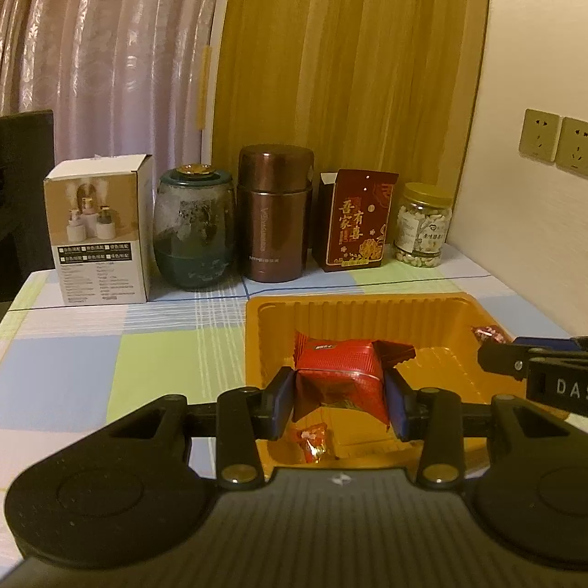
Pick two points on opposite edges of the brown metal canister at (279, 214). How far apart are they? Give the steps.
Real size ≈ 10.4 cm
Edges: (237, 211), (308, 216)
Size in the image = √((308 - 237)² + (216 - 211)²) = 71 px
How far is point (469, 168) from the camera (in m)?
0.66
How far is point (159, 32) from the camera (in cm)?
83.3
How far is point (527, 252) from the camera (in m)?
0.55
